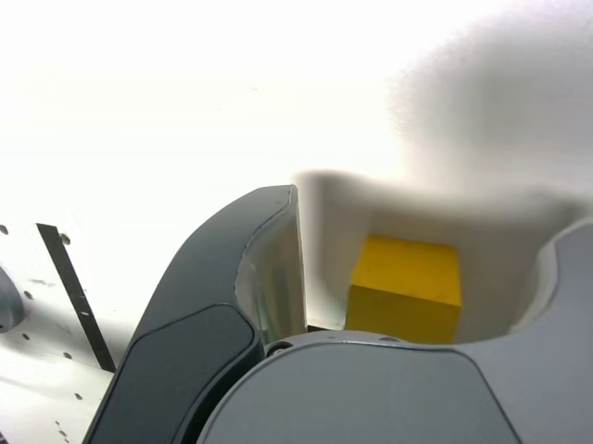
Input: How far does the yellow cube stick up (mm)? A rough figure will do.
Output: about 43mm
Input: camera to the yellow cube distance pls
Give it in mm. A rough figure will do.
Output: about 132mm
